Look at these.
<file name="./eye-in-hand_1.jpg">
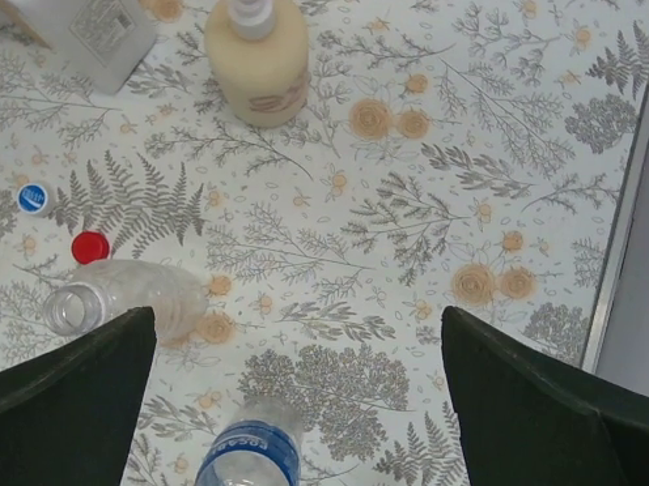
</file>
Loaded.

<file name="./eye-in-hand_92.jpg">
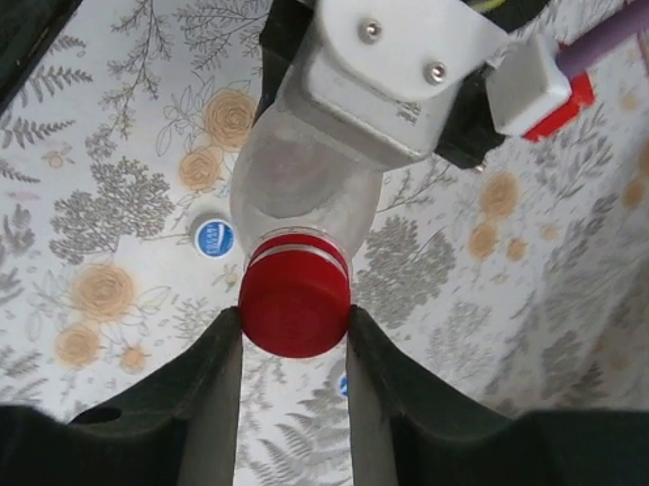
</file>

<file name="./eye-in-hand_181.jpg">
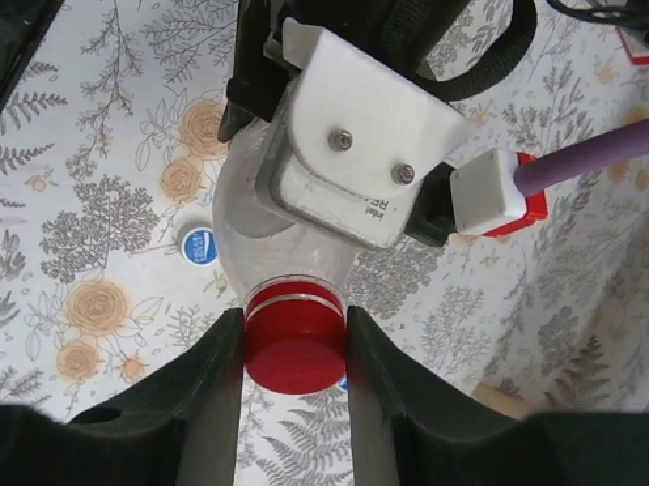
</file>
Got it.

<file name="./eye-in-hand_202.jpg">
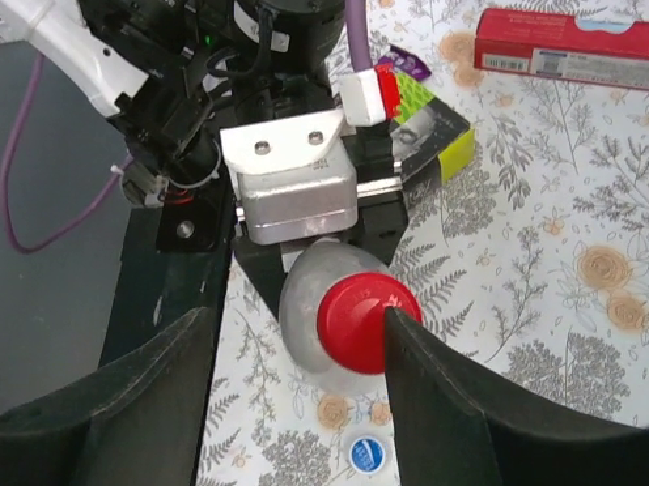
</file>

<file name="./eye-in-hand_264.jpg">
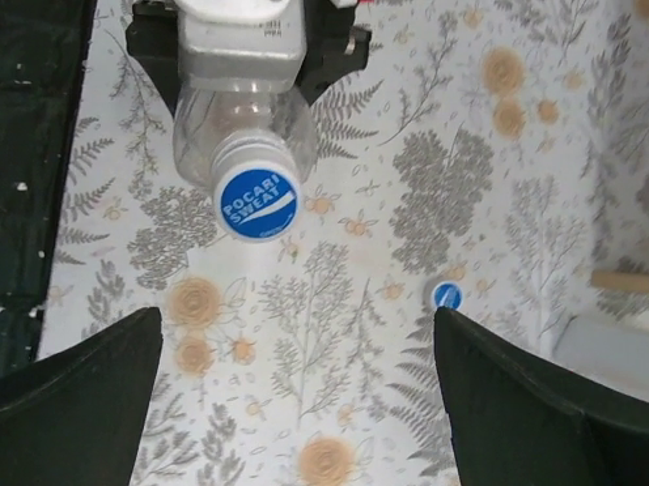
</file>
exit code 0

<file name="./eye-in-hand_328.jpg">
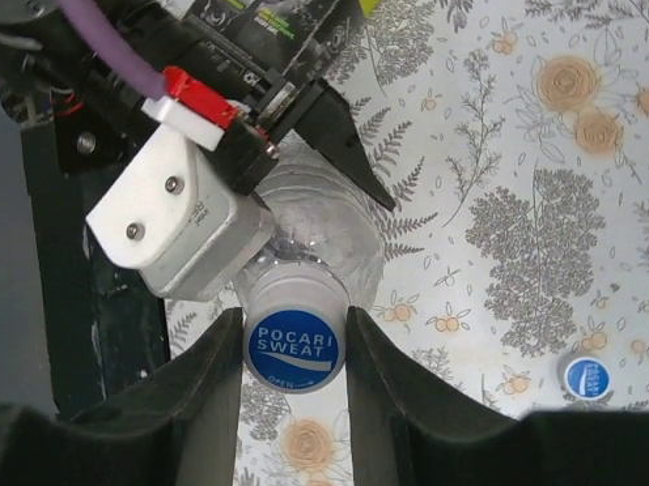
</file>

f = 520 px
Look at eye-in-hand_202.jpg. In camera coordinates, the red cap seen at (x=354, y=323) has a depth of 6 in.
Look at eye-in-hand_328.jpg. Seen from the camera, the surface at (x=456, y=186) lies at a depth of 15 in.
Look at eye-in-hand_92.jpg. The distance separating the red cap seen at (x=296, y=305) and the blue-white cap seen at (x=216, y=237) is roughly 9 in.
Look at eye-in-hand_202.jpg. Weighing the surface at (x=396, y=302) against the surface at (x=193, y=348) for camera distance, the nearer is the surface at (x=193, y=348).
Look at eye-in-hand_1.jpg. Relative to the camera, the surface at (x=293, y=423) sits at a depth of 18 in.
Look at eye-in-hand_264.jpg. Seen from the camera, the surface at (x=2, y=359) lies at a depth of 15 in.
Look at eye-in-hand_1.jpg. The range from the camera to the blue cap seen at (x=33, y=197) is 18 in.
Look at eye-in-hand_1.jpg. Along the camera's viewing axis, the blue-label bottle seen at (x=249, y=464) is 12 in out.
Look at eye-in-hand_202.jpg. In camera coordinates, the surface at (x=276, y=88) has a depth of 10 in.
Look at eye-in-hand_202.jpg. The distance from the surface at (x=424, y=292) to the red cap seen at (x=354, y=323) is 13 in.
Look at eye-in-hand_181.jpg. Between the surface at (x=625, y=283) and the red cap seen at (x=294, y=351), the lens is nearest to the red cap seen at (x=294, y=351).
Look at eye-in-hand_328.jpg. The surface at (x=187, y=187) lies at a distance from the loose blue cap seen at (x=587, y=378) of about 12 in.
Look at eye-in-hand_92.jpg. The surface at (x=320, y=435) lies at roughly 17 in from the camera.
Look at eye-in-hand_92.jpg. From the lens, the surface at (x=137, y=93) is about 13 in away.
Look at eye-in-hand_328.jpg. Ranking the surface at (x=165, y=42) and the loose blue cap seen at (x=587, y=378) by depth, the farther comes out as the loose blue cap seen at (x=587, y=378).
